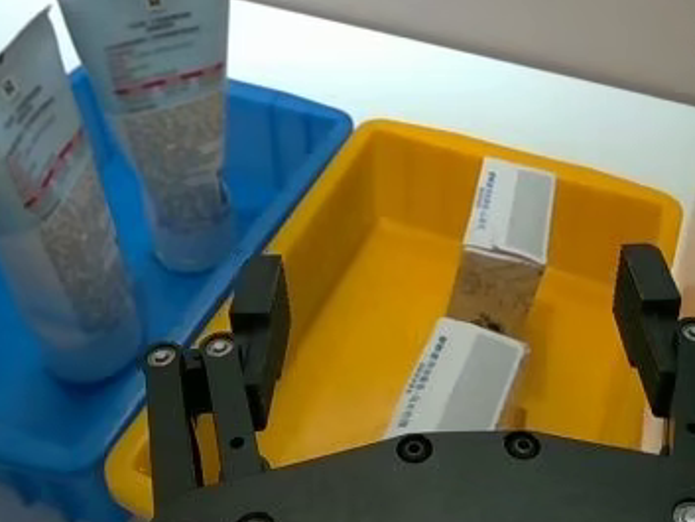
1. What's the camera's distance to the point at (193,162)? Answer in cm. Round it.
39 cm
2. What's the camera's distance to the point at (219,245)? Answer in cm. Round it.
43 cm
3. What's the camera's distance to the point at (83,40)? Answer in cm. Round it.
33 cm
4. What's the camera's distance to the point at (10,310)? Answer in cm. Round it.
43 cm
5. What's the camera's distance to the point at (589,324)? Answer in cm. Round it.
41 cm
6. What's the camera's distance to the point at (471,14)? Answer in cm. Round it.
60 cm
